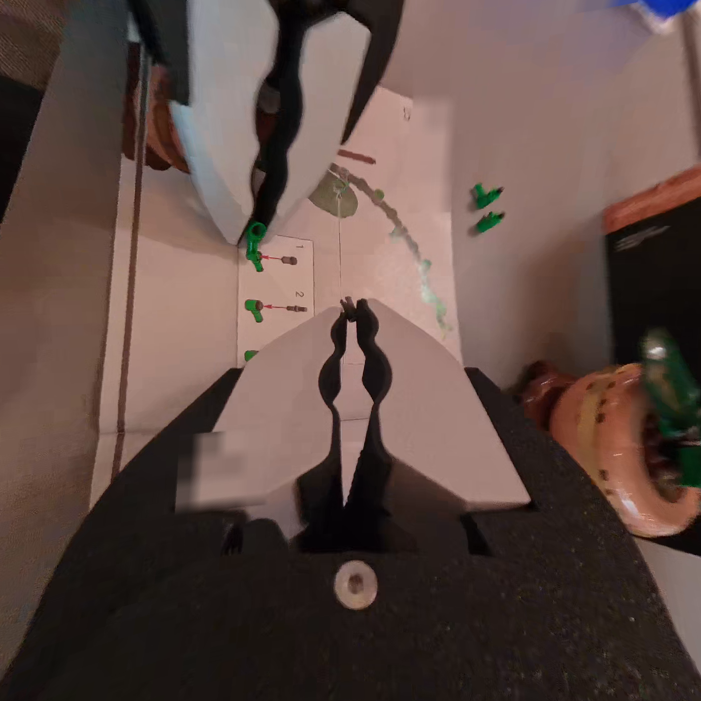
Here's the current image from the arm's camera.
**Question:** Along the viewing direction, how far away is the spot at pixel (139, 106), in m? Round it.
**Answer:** Approximately 0.16 metres

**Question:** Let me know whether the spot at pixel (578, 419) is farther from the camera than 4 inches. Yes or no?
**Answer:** Yes

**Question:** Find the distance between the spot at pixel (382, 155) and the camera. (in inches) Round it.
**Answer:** Approximately 8 inches

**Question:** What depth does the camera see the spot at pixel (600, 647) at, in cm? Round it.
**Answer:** Approximately 4 centimetres

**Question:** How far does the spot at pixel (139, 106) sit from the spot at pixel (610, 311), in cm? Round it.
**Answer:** Approximately 34 centimetres

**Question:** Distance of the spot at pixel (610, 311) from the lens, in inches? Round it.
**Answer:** Approximately 11 inches

